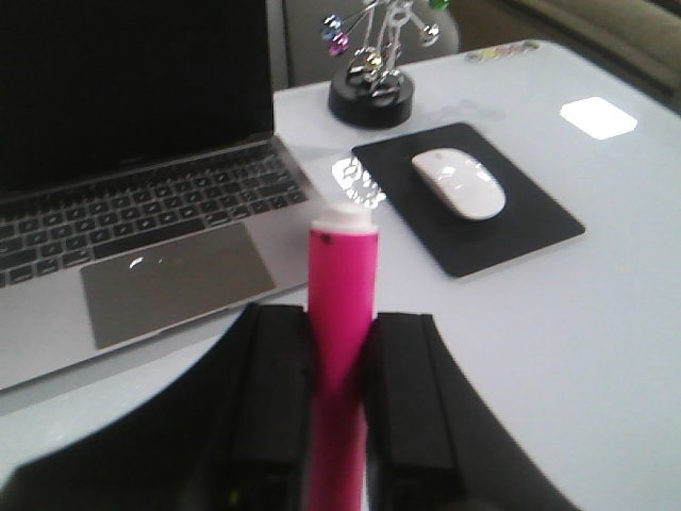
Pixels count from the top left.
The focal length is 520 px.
Does the spot at (x=664, y=388) lie beyond 26 centimeters of the camera?
yes

Is the spot at (x=353, y=275) nearer to the camera than the spot at (x=535, y=357), or the other way round?
the spot at (x=353, y=275)

Depth check: which is nearer the camera, the spot at (x=502, y=166) or the spot at (x=465, y=346)?
the spot at (x=465, y=346)

What is the depth value of the spot at (x=16, y=319)?
about 39.0 centimeters

Measure the straight-line distance from the spot at (x=502, y=166) to the spot at (x=664, y=388).
about 27.6 centimeters

Distance of the spot at (x=50, y=294) from the lens?
about 40.8 centimeters

